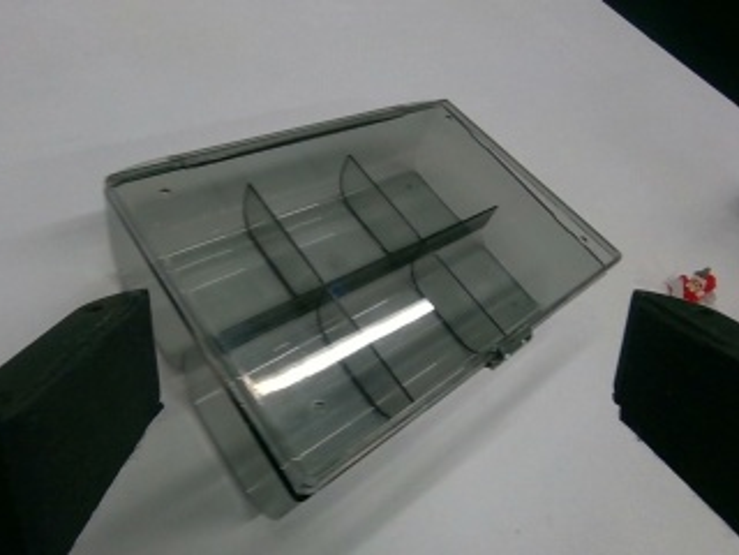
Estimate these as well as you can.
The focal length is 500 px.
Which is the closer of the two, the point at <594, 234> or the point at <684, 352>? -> It's the point at <684, 352>.
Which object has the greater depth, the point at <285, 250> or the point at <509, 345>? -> I think the point at <285, 250>.
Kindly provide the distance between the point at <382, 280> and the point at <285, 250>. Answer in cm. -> About 5.1 cm, straight-line.
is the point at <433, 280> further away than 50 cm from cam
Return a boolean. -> False
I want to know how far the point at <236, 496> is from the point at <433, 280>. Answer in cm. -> 14.2 cm
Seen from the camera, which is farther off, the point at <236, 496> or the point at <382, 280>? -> Farther: the point at <382, 280>
